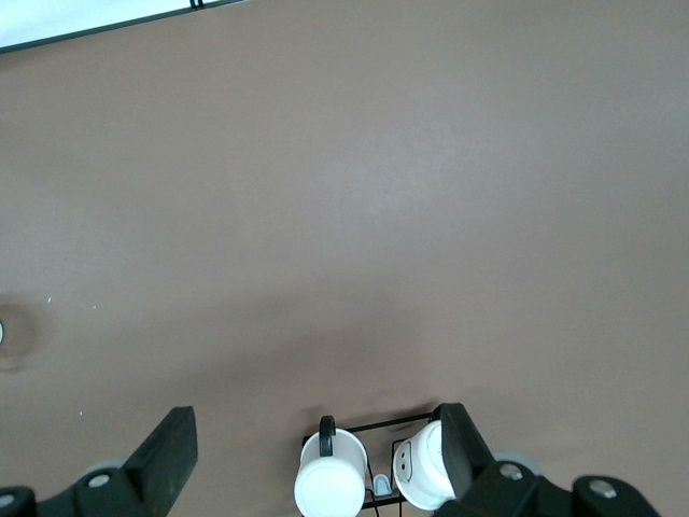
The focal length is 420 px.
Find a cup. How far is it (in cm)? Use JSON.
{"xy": [328, 485], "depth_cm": 50.2}
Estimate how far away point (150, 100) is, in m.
0.610
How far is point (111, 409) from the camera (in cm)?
65.6
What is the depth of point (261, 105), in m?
0.609
